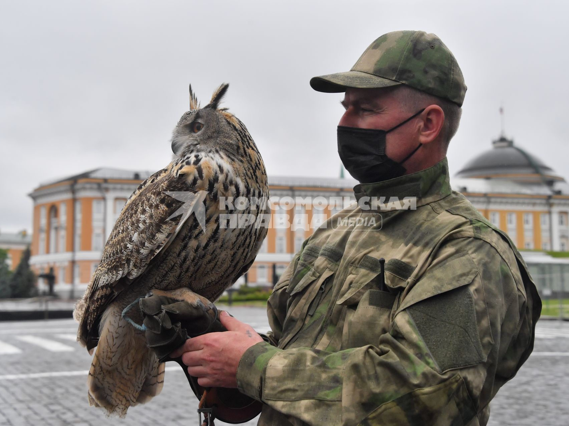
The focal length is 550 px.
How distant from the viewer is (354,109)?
2108 millimetres

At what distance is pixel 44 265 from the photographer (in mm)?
74980

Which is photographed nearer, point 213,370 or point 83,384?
point 213,370

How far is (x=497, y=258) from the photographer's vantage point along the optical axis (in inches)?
67.5

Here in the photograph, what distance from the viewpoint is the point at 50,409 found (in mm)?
6880

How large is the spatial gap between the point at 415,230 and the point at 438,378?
0.59 metres

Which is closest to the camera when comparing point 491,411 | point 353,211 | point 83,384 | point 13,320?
point 353,211

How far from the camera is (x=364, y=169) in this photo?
7.00 ft

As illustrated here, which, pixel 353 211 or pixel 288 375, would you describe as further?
pixel 353 211

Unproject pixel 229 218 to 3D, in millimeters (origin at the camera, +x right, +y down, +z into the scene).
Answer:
(-243, 23, 2426)

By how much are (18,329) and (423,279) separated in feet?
62.2

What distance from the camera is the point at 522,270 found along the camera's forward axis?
1.84 metres

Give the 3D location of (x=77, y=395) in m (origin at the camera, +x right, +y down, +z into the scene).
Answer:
(-2.88, 2.55, 7.67)

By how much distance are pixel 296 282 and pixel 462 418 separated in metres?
0.93

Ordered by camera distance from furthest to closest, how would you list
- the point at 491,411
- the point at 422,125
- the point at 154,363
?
1. the point at 491,411
2. the point at 154,363
3. the point at 422,125

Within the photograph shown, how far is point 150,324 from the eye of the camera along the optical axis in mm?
2093

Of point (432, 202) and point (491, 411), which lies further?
point (491, 411)

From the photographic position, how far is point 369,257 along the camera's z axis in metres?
1.96

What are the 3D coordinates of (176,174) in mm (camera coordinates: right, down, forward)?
(-482, -171, 2464)

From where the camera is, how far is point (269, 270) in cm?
7077

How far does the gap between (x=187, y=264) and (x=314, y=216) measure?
4531cm

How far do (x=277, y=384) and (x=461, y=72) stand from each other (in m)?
1.28

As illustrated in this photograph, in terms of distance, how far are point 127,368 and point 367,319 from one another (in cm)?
150
